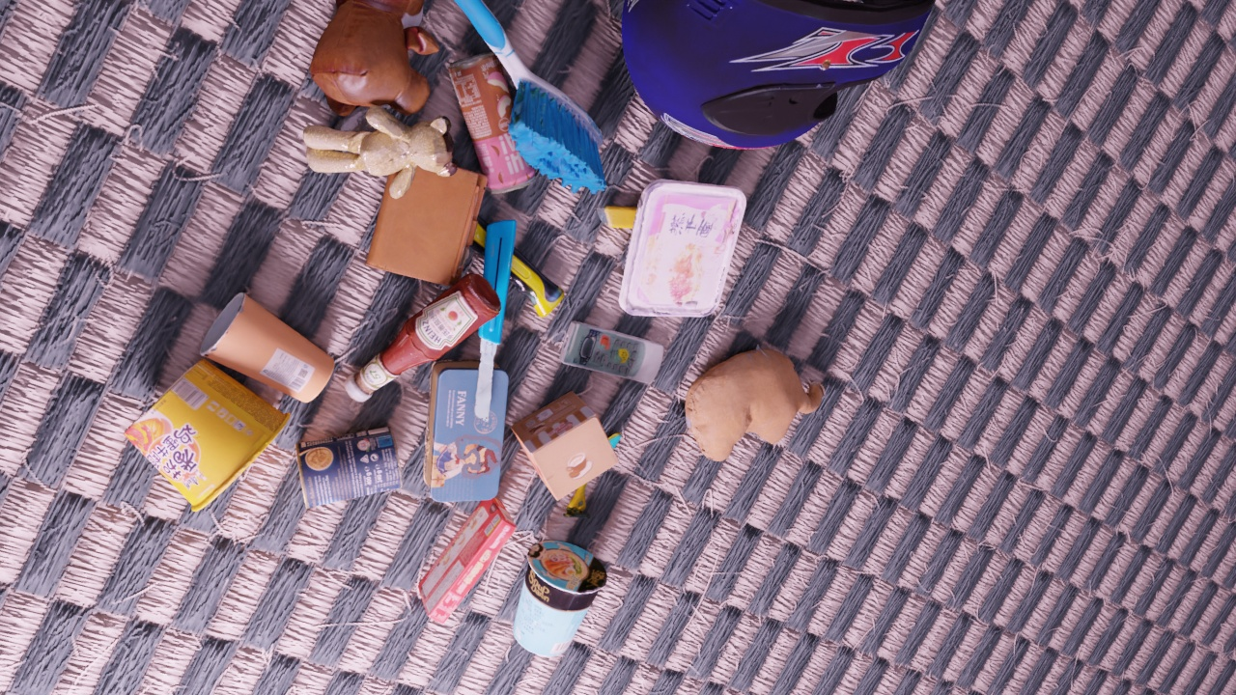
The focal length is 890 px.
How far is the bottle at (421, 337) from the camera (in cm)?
100.1
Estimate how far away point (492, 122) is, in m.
0.959
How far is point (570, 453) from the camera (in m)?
1.070
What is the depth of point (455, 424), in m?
1.042
